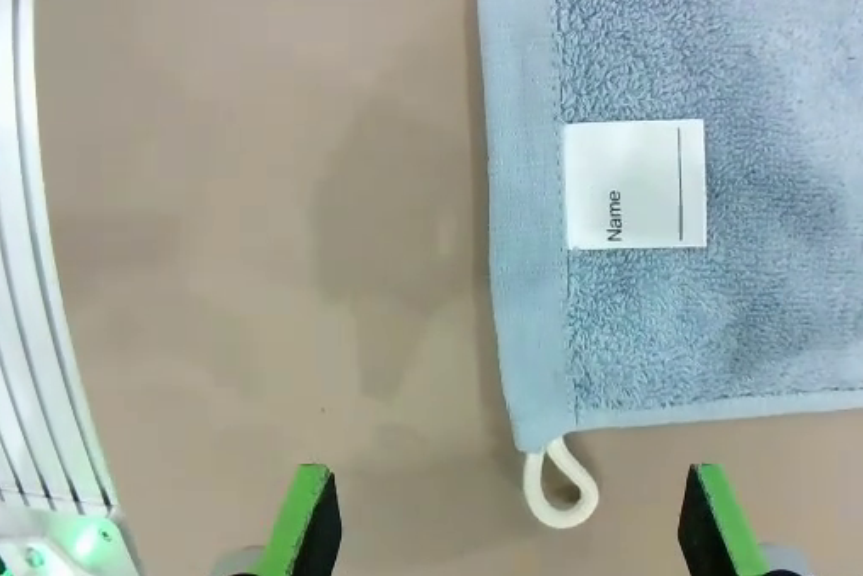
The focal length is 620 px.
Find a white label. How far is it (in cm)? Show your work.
Location: (636, 184)
Edges: (632, 120), (636, 248)
Size in pixels = sqrt((636 - 632)**2 + (248 - 120)**2) = 128 px
Actual size ~ 3.2 cm
Distance = focal length * actual size / size in pixels = 620 * 3.2 / 128 = 15.5 cm
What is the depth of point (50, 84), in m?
0.135
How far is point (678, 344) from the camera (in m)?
0.161
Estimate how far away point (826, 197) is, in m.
0.146
